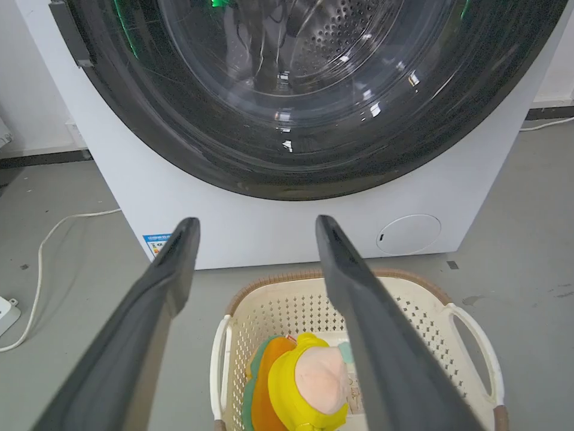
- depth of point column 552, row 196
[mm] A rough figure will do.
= 742
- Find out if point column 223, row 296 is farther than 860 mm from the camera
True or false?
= false
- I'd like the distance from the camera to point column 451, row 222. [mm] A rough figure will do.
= 536
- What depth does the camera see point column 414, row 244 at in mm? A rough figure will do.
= 572
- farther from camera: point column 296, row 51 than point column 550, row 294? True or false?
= false
